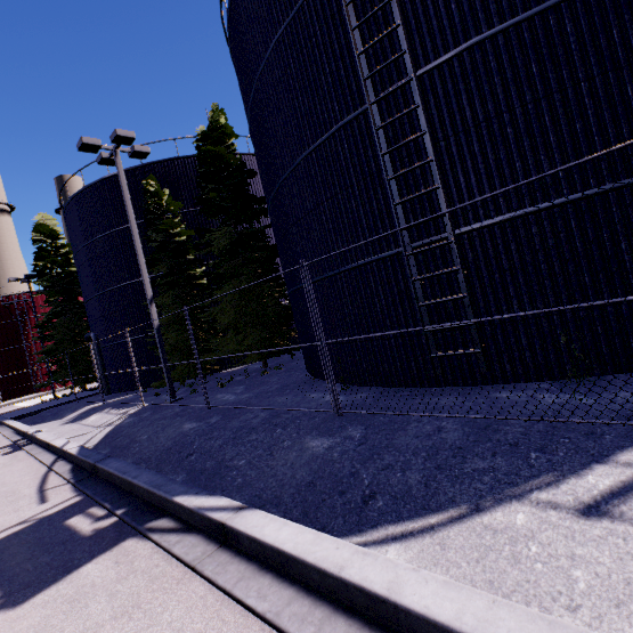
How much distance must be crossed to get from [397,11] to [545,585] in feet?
27.4

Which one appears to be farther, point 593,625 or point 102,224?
point 102,224

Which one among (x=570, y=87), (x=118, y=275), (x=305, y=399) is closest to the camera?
(x=570, y=87)

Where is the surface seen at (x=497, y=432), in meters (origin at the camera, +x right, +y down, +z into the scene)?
(2.41, 1.53, 4.93)

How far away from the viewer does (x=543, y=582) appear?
9.54 ft

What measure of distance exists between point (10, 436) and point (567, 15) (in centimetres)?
2170

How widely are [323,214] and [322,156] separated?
1369 mm

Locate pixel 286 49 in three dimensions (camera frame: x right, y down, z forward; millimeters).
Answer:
(-743, -6704, 8887)

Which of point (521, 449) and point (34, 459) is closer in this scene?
point (521, 449)

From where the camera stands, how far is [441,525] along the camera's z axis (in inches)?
148

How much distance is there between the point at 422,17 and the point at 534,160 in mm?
3415

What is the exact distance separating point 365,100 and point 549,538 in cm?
783

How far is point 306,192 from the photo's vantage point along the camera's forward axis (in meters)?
9.48

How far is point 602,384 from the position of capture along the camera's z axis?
5676 mm

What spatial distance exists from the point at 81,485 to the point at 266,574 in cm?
548

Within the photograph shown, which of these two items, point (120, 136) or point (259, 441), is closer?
point (259, 441)

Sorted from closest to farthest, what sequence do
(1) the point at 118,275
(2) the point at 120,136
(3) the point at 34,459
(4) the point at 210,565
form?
(4) the point at 210,565 → (3) the point at 34,459 → (2) the point at 120,136 → (1) the point at 118,275

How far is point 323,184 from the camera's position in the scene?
8.86m

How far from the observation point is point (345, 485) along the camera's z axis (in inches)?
192

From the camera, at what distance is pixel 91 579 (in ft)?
13.3

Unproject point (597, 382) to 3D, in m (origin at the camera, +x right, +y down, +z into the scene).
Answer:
(4.44, 1.03, 5.82)

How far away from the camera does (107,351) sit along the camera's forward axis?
2219 cm

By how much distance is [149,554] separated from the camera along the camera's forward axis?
426cm
